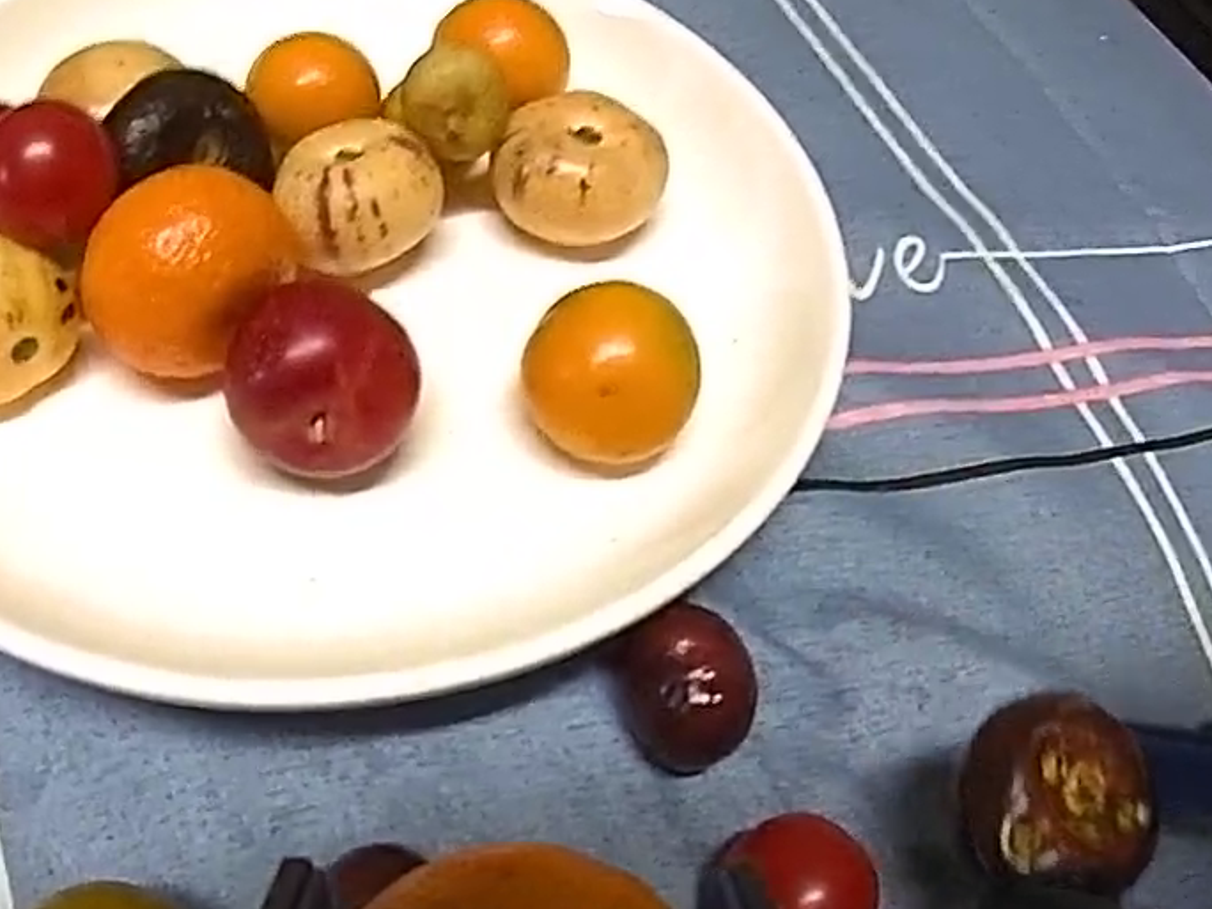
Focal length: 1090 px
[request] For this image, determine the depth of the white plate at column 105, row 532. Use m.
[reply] About 0.212m from the camera.
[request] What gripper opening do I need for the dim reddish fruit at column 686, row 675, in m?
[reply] Looks like 0.027m.
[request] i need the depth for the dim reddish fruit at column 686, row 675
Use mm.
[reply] It's roughly 198mm from the lens.
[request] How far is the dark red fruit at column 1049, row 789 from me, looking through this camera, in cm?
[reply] Looks like 16.5cm.
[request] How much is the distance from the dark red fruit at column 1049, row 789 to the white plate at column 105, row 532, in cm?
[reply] Roughly 18.6cm.
